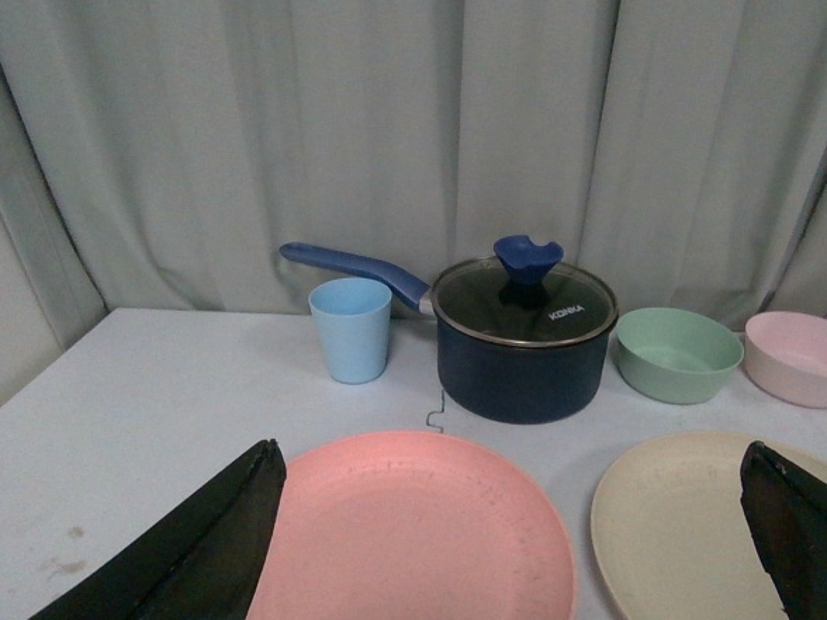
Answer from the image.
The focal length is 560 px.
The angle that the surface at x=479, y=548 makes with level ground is 6 deg.
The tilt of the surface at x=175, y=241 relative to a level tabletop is 85 deg.
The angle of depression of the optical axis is 30 deg.
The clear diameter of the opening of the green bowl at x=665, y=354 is 11 centimeters.
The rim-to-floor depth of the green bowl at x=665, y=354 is 4 centimeters.
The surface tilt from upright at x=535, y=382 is 5 deg.
